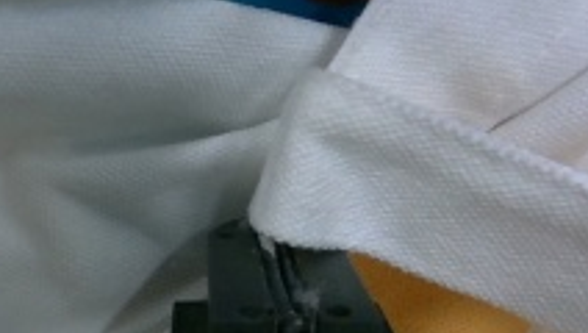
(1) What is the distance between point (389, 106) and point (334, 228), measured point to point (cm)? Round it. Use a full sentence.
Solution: The real-world distance between point (389, 106) and point (334, 228) is approximately 2 centimetres.
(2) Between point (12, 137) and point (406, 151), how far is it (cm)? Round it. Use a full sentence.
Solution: The distance from point (406, 151) to point (12, 137) is 7 centimetres.
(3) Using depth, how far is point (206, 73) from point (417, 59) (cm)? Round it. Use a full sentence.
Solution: Measured point to point, point (206, 73) and point (417, 59) are 3 centimetres apart.
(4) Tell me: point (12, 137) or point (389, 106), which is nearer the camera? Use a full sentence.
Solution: Of point (12, 137) and point (389, 106), the shallower in depth is point (389, 106).
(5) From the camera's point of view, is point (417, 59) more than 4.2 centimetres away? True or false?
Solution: True.
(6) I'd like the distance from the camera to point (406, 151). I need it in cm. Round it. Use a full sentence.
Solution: Relative to the camera, point (406, 151) sits at a depth of 9 centimetres.
